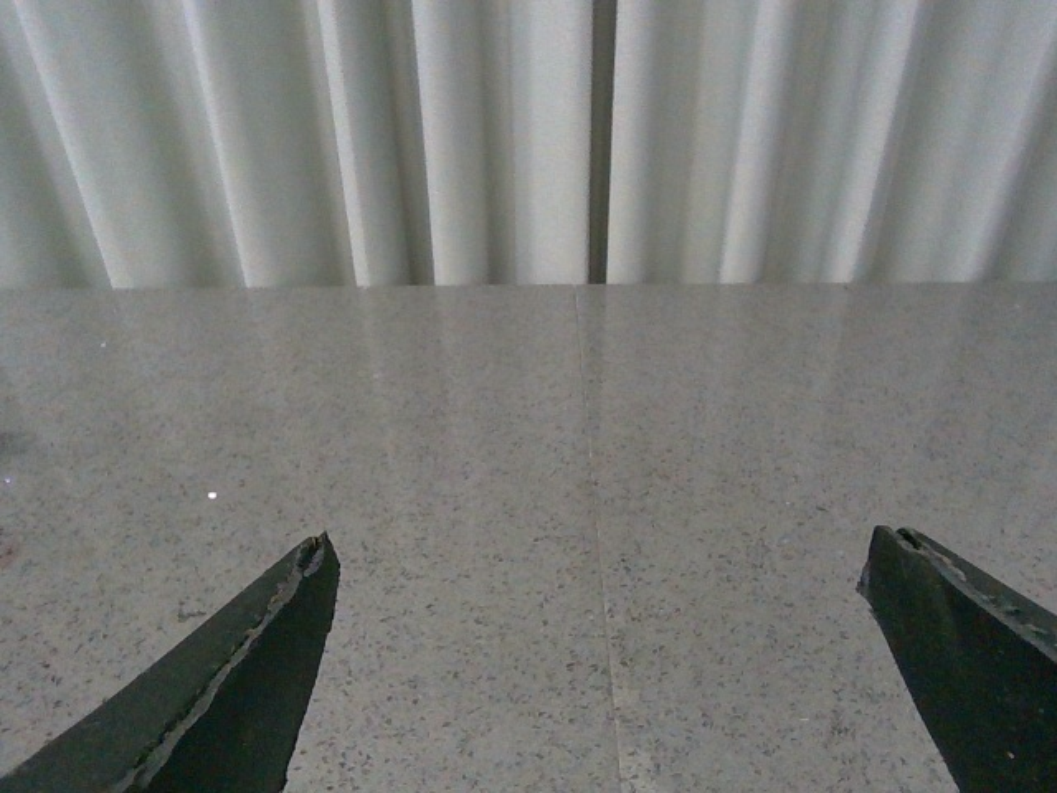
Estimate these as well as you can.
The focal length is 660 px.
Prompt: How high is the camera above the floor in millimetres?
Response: 233 millimeters

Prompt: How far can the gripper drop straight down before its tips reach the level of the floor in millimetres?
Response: 162 millimeters

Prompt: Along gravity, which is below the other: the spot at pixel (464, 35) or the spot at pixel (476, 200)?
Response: the spot at pixel (476, 200)

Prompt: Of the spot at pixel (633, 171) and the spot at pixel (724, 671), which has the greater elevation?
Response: the spot at pixel (633, 171)

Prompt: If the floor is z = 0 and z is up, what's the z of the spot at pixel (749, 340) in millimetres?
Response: 0 millimeters

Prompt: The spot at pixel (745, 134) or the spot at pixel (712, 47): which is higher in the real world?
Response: the spot at pixel (712, 47)

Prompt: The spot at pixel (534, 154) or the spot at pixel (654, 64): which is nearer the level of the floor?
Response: the spot at pixel (534, 154)

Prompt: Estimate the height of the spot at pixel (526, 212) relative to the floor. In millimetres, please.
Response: 60 millimeters

